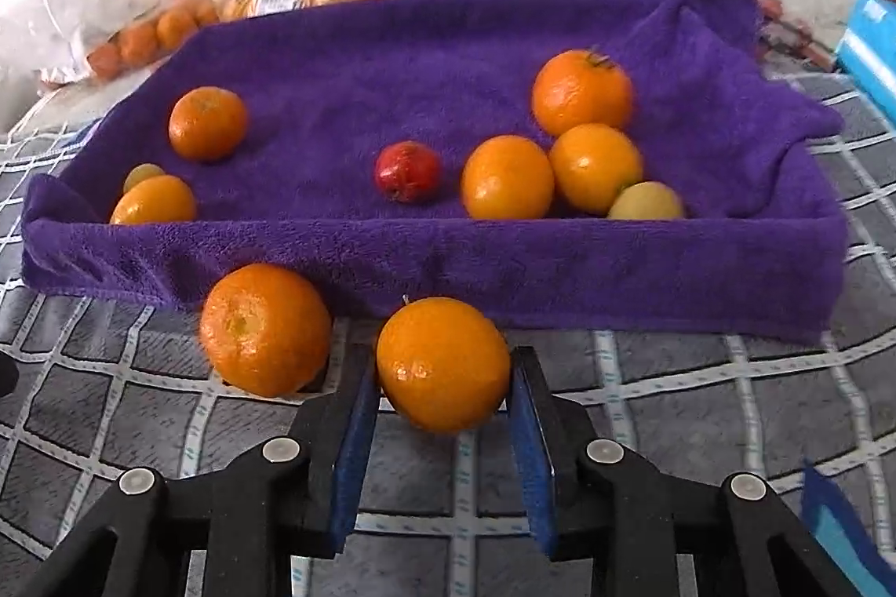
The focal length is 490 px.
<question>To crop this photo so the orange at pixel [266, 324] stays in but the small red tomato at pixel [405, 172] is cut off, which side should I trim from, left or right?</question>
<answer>Right.</answer>
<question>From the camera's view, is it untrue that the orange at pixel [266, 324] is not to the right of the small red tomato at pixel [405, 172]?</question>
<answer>No.</answer>
